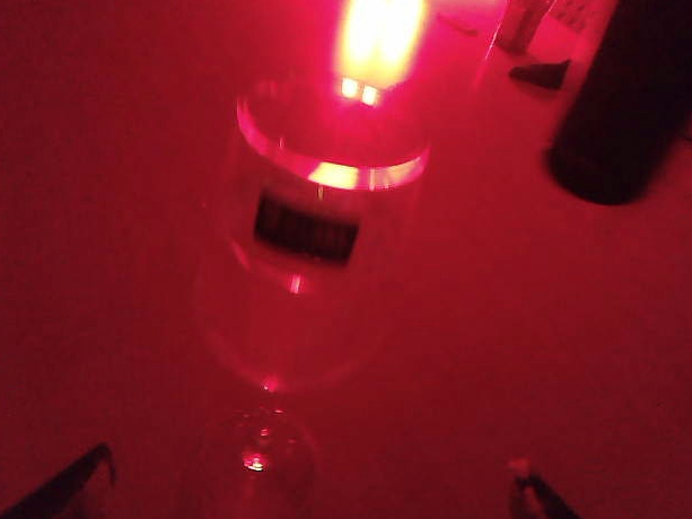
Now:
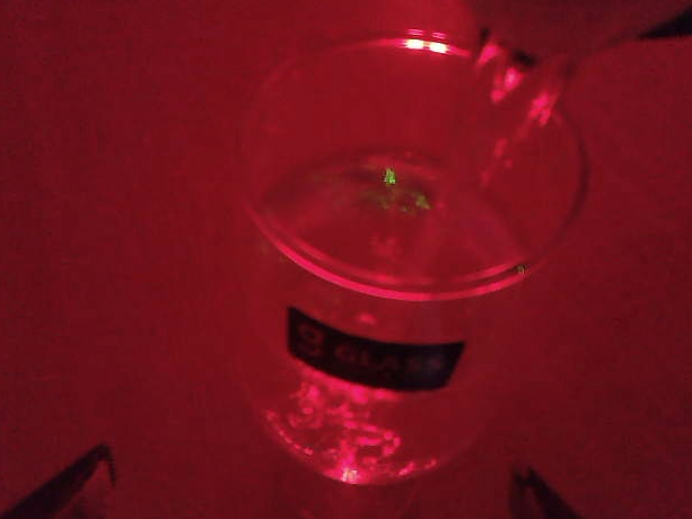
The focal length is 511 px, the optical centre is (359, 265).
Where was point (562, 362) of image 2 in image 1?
[443, 407]
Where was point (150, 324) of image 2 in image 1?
[79, 351]
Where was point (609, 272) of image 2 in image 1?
[482, 342]
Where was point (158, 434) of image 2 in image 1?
[73, 446]
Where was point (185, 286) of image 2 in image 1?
[117, 322]
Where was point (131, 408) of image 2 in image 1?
[49, 422]
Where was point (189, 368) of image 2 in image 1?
[111, 390]
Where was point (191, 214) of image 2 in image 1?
[131, 265]
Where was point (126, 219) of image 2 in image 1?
[69, 263]
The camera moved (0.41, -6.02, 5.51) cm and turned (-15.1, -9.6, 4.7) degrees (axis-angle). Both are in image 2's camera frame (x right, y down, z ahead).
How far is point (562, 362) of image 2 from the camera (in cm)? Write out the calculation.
Same point in image 1: (443, 407)
Lens distortion: small
Corrected for the turn = (443, 407) rotated by (15.1, 9.6, -4.7) degrees = (536, 261)
Shift in y = 261 - 362 = -101 px
Pixels from centre = 261 - 265 = -4 px
Depth = (focal length * move down - pixels from centre * move ahead) / shift = (511 * (-6.02) - (-4) * 5.51) / (-101) = (-3076.22 - (-22.04)) / (-101) = -3054.18 / (-101) = 30.2 cm
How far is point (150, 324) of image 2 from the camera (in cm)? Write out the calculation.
Same point in image 1: (79, 351)
Lens distortion: small
Corrected for the turn = (79, 351) rotated by (15.1, 9.6, -4.7) degrees = (187, 231)
Shift in y = 231 - 324 = -93 px
Pixels from centre = 231 - 265 = -34 px
Depth = (focal length * move down - pixels from centre * move ahead) / shift = (511 * (-6.02) - (-34) * 5.51) / (-93) = (-3076.22 - (-187.34)) / (-93) = -2888.88 / (-93) = 31.1 cm
